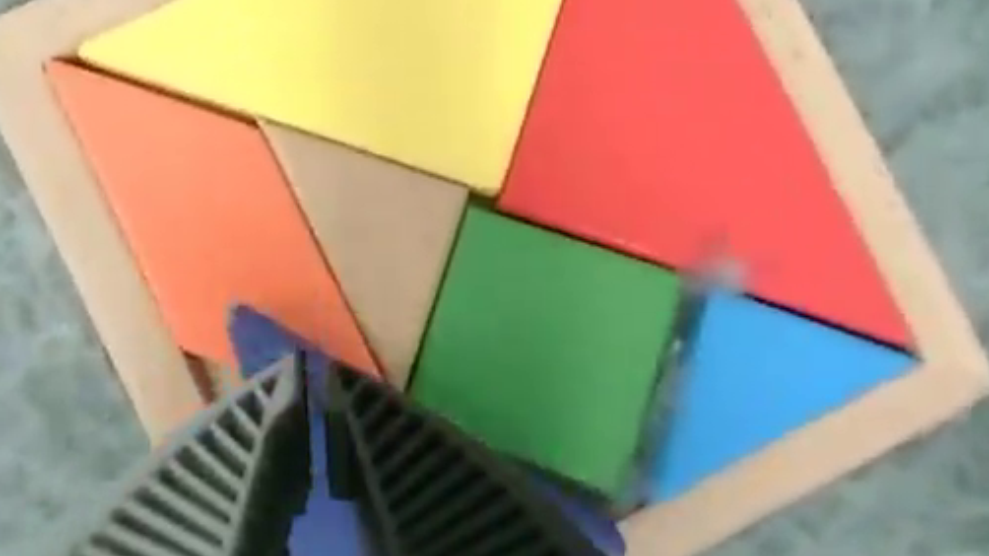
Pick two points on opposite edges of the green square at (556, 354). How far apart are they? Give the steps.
Actual size ≈ 3.5 cm
Opposite edges: (435, 310), (655, 390)
Size in pixels = sqrt((655 - 435)^2 + (390 - 310)^2) = 234 px
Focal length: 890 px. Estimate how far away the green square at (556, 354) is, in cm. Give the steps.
Distance from the camera = focal length * actual size / size in pixels = 890 * 3.5 / 234 = 13.3 cm
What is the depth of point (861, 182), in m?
0.140
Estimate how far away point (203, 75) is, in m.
0.137
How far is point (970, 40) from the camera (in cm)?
15.1
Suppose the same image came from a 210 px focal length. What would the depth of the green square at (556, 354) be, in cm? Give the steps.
Distance from the camera = focal length * actual size / size in pixels = 210 * 3.5 / 234 = 3.1 cm
